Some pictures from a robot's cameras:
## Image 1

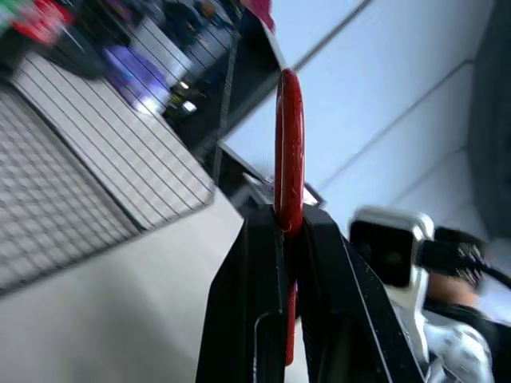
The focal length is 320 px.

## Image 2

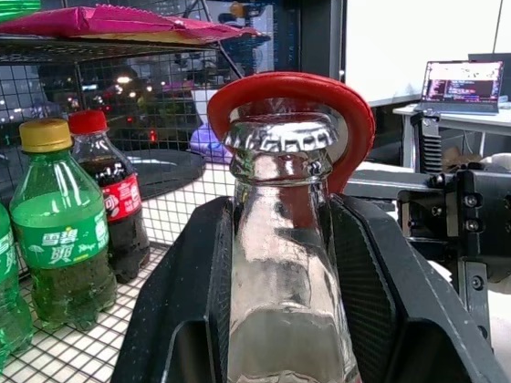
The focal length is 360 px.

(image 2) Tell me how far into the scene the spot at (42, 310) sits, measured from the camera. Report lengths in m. 0.27
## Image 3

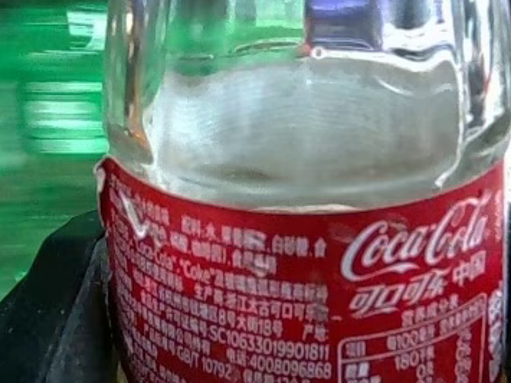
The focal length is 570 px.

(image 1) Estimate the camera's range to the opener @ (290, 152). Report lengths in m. 0.07
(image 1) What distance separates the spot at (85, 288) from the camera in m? 0.19
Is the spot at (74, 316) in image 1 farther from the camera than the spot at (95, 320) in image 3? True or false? true
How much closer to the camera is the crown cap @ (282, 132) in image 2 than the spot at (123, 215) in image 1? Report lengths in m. 0.22
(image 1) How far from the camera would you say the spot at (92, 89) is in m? 0.49
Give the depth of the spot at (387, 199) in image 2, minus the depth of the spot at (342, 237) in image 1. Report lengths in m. 0.09
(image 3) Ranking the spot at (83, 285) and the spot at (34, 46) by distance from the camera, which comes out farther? spot at (34, 46)
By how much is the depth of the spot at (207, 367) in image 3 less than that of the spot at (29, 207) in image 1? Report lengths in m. 0.15
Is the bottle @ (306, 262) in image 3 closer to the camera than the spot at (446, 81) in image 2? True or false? true
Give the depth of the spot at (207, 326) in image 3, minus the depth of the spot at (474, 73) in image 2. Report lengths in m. -1.43
